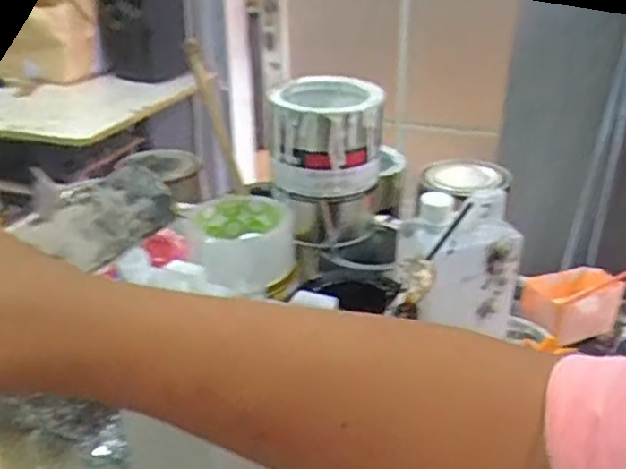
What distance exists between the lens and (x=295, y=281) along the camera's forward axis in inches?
22.93

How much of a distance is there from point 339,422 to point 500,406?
0.068 meters

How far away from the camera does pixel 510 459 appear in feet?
0.876

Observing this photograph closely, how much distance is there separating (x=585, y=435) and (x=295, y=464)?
11.8cm

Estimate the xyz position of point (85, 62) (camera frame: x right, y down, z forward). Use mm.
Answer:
(-689, -523, 1949)

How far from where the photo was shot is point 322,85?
0.626 metres

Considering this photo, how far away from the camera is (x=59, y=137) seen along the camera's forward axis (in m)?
1.509

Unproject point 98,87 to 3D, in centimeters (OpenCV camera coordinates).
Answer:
(-57.7, -39.7, 173.3)

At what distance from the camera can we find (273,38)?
2024mm

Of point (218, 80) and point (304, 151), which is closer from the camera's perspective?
point (304, 151)

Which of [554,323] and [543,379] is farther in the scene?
[554,323]

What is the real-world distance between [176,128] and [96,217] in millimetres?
1563

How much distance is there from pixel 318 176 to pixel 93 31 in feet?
5.095

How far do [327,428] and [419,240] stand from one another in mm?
307

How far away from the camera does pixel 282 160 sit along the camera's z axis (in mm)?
592

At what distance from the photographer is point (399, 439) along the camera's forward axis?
26.5 centimetres

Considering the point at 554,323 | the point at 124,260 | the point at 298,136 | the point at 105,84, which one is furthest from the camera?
the point at 105,84

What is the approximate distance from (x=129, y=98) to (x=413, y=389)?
1511 millimetres

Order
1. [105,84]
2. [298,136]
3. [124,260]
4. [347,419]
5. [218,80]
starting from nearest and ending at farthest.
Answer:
[347,419] → [124,260] → [298,136] → [105,84] → [218,80]

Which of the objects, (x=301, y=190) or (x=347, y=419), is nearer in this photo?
(x=347, y=419)

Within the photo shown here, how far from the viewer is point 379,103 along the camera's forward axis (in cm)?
58.0

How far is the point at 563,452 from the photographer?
262 mm

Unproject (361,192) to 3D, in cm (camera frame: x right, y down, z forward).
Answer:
(4.6, -3.9, 60.8)
